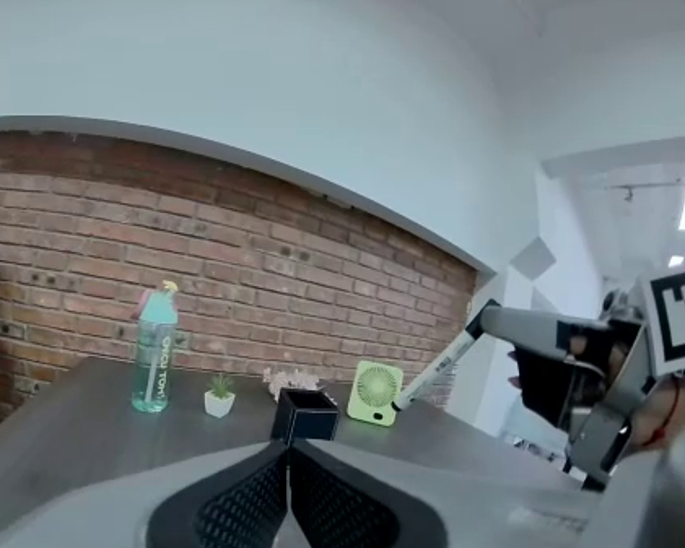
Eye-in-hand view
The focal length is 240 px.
- further back: the spot at pixel (487, 269) or the spot at pixel (181, 256): the spot at pixel (487, 269)
- further back: the spot at pixel (422, 493) or the spot at pixel (467, 233): the spot at pixel (467, 233)
- further back: the spot at pixel (458, 428) or the spot at pixel (480, 287): the spot at pixel (480, 287)
- distance from camera to the spot at pixel (108, 178): 54.4 cm
